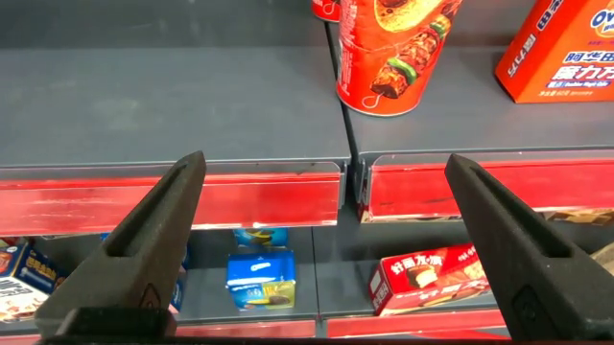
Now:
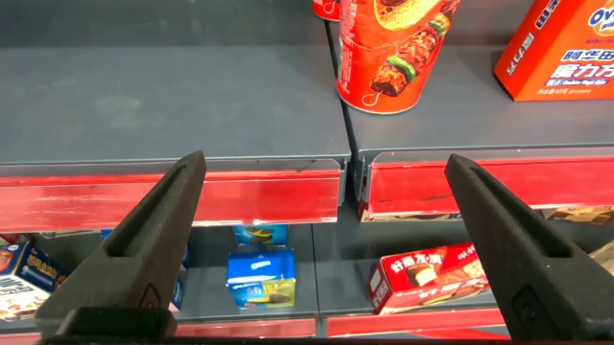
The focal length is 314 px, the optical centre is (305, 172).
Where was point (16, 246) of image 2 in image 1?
[15, 248]
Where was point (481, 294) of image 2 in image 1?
[481, 295]
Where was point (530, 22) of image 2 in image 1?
[531, 23]
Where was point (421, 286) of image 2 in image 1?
[421, 287]
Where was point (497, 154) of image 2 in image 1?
[498, 157]
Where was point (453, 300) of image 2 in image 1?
[454, 301]
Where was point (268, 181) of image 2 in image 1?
[268, 184]
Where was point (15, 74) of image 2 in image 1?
[13, 76]
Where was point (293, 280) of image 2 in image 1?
[292, 281]
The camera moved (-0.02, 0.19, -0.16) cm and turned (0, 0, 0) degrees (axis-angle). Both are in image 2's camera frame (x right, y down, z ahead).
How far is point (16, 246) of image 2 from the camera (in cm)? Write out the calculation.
In image 1: (15, 248)
Lens distortion: small
Without the rotation = (15, 248) rotated by (0, 0, 0) degrees = (15, 248)
Shift in y = 248 - 246 = 2 px, too small to triangulate
Estimated depth ≈ 41.4 cm
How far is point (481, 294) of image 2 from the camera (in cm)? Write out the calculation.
In image 1: (481, 295)
Lens distortion: small
Without the rotation = (481, 295) rotated by (0, 0, 0) degrees = (481, 295)
Shift in y = 295 - 294 = 1 px, too small to triangulate
Estimated depth ≈ 51.0 cm
